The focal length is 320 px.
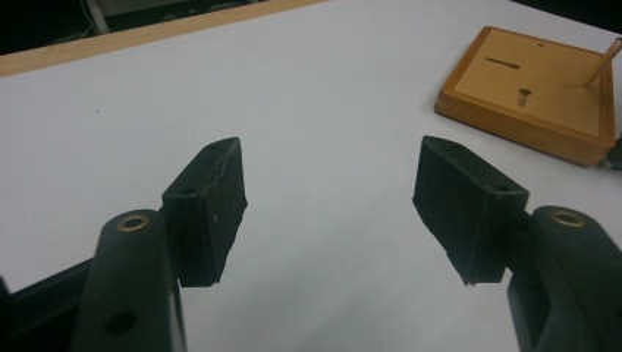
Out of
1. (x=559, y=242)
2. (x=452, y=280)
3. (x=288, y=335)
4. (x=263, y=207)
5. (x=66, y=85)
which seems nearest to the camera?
(x=559, y=242)

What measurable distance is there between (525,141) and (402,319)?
0.181 metres

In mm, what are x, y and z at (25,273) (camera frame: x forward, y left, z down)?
(155, 140, 48)

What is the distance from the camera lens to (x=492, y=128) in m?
0.252

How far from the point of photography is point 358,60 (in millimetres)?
328

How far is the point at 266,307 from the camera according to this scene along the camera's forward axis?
15.1cm

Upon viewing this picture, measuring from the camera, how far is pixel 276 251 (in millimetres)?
172

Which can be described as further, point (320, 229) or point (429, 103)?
point (429, 103)

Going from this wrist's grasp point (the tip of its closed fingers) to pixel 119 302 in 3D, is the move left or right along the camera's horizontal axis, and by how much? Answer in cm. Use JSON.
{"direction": "left", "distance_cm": 3.6}

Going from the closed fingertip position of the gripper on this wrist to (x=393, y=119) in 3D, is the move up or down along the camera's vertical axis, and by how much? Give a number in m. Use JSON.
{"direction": "up", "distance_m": 0.042}

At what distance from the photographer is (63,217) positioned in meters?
0.179

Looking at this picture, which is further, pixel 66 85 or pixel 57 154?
pixel 66 85

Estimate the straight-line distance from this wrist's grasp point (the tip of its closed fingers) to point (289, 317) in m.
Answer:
0.083

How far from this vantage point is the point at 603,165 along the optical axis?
237 millimetres

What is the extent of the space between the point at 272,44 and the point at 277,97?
0.103 m

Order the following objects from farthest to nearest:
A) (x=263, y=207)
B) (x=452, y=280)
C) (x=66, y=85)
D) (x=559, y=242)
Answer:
(x=66, y=85) > (x=263, y=207) > (x=452, y=280) > (x=559, y=242)

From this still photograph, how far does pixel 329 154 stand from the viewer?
228mm

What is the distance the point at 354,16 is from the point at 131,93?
0.934ft

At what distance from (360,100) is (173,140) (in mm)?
155

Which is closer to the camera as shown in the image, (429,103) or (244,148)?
(244,148)

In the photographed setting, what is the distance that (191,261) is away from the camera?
0.253 feet

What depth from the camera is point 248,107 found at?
0.860 ft

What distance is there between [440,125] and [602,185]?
0.379ft

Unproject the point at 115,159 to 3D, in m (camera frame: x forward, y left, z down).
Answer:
(0.213, 0.132, -0.012)

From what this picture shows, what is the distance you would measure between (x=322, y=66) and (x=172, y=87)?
0.141m

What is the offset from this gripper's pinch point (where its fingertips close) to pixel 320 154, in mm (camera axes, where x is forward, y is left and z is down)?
(120, -2, -11)

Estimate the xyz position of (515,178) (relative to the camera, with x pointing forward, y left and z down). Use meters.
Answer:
(0.222, -0.143, 0.001)
